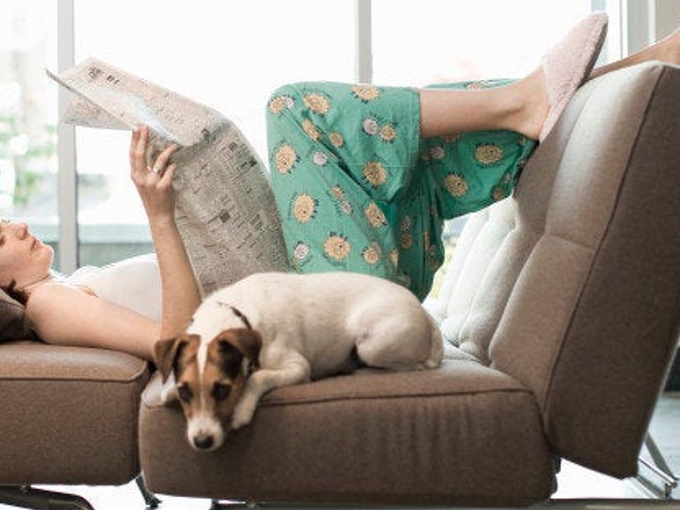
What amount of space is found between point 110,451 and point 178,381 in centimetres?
29

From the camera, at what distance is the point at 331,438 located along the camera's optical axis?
179 centimetres

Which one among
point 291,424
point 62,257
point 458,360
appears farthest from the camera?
point 62,257

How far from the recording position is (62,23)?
4.82 metres

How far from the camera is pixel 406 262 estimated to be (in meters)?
2.54

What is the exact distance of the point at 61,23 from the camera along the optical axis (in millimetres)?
4816

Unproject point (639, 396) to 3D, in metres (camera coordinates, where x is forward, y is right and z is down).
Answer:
(1.81, 0.45, 0.21)

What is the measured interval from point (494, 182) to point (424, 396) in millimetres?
732

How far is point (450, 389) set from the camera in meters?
1.82

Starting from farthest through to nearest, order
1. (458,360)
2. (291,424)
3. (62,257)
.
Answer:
1. (62,257)
2. (458,360)
3. (291,424)

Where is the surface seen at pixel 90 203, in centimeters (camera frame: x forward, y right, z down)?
(497, -103, -21)

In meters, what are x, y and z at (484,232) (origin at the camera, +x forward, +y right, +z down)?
(2.85, 0.34, -0.05)

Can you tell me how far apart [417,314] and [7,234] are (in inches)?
39.0

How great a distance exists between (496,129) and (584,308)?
0.69 meters

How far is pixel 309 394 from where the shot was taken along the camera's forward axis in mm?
1800

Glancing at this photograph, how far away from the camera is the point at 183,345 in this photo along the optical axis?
173 cm

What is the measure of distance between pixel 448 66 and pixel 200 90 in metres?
1.05

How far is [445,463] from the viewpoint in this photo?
5.93 ft

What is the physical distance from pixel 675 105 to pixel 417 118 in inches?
26.5

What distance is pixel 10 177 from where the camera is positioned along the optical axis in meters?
4.92

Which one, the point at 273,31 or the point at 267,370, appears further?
the point at 273,31

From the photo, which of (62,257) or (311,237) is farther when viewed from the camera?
(62,257)

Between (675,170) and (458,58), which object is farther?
(458,58)
